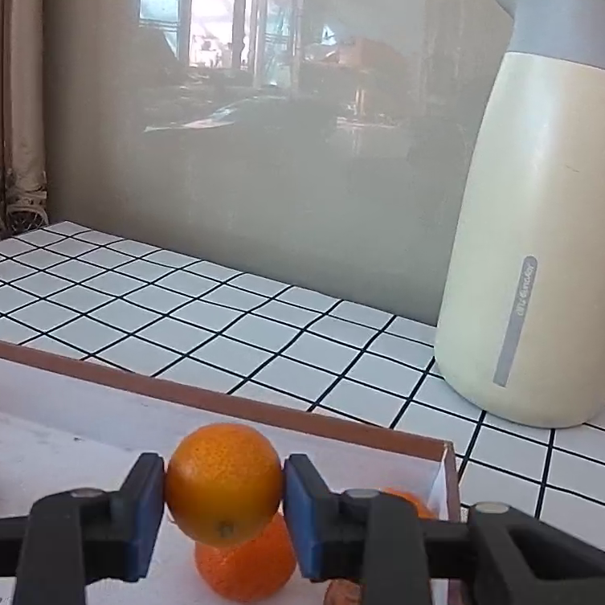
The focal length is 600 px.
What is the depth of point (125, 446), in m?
0.297
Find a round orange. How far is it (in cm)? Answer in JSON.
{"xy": [222, 489], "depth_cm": 13.4}
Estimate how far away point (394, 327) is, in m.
0.457
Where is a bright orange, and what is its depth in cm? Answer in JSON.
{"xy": [249, 573], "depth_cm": 20.8}
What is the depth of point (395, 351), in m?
0.424
